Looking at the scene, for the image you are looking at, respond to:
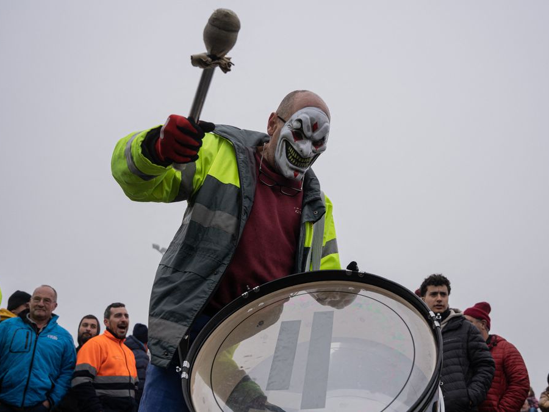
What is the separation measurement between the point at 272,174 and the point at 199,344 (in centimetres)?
91

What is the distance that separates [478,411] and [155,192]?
12.4 ft

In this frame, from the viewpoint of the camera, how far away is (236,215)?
251 centimetres

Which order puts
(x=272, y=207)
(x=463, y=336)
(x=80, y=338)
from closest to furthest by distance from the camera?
(x=272, y=207), (x=463, y=336), (x=80, y=338)

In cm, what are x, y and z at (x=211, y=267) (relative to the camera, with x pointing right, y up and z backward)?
(-23, -22, -237)

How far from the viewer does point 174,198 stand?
252cm

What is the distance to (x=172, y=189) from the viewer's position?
8.12 ft

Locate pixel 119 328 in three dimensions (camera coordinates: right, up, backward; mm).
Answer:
(-1501, -1187, -6377)

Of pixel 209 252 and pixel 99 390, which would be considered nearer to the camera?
pixel 209 252

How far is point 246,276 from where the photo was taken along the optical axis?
2.54 m

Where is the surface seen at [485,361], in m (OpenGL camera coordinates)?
(1.61, -1.18, -4.92)

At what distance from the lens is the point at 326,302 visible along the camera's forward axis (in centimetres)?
230

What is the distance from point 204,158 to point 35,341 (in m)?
3.75

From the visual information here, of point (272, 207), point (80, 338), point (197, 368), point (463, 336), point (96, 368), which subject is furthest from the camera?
point (80, 338)

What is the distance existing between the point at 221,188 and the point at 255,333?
59 cm

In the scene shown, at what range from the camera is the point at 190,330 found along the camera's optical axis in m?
2.33

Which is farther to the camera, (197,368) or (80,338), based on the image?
(80,338)

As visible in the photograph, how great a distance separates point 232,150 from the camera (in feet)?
8.80

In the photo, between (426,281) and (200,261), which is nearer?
(200,261)

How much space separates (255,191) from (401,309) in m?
0.84

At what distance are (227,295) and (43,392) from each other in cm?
362

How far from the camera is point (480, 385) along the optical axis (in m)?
4.81

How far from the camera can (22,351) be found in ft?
18.1
